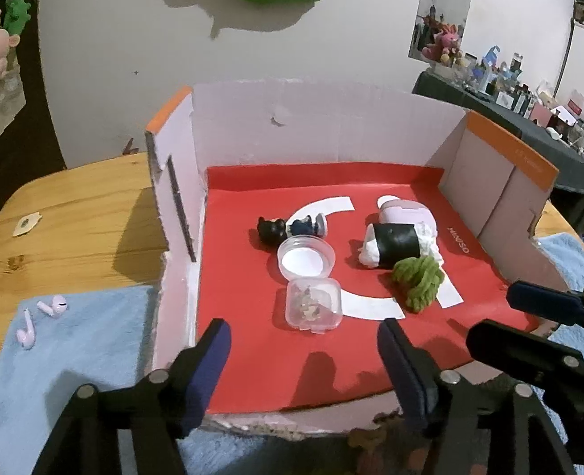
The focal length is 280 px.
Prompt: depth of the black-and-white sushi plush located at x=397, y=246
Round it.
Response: ~0.19 metres

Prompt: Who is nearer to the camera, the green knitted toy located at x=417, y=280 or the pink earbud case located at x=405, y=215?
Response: The green knitted toy

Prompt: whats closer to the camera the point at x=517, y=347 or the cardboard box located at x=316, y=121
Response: The point at x=517, y=347

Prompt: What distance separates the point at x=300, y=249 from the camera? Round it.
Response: ~0.21 metres

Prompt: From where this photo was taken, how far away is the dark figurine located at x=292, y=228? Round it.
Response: ~0.21 metres

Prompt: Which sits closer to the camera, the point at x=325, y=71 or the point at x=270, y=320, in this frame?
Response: The point at x=270, y=320

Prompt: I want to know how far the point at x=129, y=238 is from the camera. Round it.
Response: ~0.22 metres

